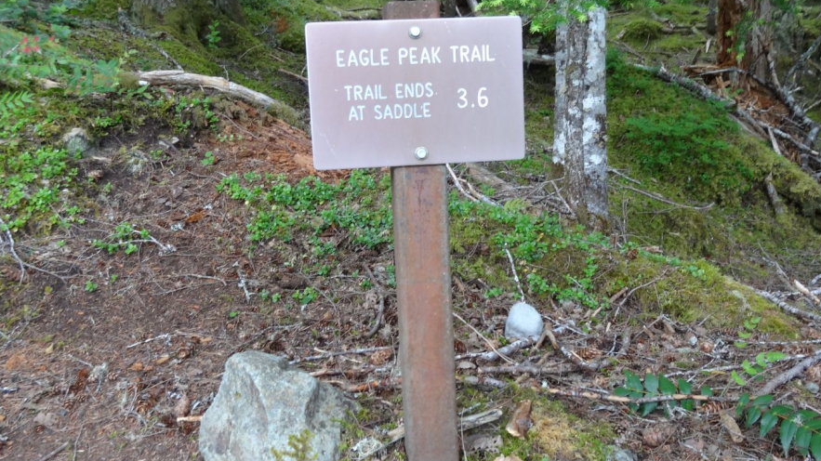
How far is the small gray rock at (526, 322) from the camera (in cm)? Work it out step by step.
Edges: (505, 322), (543, 322)
Real size ≈ 22.3 cm
Size in pixels = 543 - 505 = 38 px
Focal length ≈ 550 px
Depth = focal length · real size / size in pixels = 550 · 22.3 / 38 = 322.8 cm
